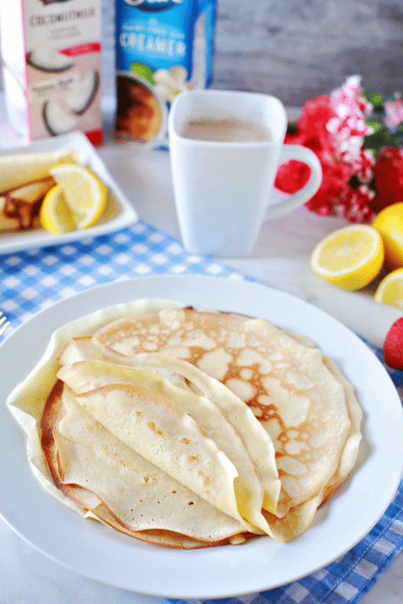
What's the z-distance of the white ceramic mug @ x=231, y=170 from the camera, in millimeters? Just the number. 543
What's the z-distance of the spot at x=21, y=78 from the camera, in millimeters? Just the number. 646
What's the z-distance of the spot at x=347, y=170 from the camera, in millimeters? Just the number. 603
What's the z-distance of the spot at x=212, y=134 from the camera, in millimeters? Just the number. 580
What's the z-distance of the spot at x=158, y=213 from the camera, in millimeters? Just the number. 633
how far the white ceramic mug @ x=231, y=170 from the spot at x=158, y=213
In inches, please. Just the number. 4.1
